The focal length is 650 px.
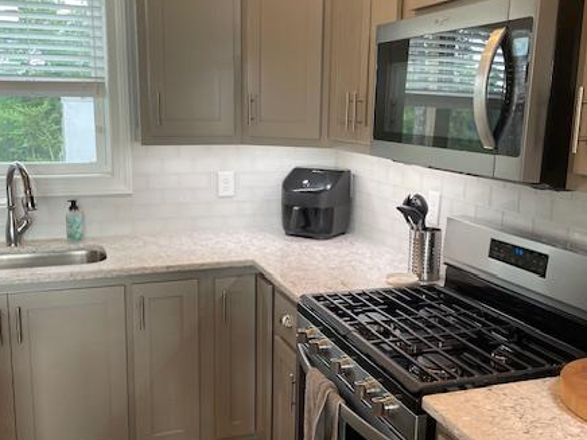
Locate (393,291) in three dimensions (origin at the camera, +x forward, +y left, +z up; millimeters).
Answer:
(2129, -330, -235)

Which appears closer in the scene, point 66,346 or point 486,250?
point 486,250

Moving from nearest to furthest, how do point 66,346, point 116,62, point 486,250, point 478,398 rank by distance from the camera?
point 478,398
point 486,250
point 66,346
point 116,62

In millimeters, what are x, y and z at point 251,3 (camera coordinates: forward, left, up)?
(2657, 175, 891)

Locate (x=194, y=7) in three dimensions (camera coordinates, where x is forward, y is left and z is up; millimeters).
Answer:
(2640, 405, 870)

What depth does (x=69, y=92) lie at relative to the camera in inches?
112

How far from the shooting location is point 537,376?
151 cm

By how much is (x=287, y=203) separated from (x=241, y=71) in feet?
2.09

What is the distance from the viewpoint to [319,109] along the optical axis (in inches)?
103

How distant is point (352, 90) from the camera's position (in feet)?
7.86

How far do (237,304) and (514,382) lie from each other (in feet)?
4.48

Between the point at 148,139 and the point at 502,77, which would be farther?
the point at 148,139

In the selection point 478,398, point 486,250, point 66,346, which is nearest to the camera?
point 478,398

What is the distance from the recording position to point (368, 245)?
2.87 metres

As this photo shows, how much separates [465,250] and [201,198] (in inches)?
56.1

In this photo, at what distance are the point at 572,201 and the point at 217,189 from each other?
173 centimetres

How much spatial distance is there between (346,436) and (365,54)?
4.24ft

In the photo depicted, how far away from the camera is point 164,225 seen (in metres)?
3.06

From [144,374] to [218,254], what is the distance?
56cm

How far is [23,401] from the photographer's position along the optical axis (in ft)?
7.95

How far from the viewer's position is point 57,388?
8.07ft

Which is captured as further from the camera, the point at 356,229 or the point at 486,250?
the point at 356,229

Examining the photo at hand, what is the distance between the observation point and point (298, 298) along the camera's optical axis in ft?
6.93
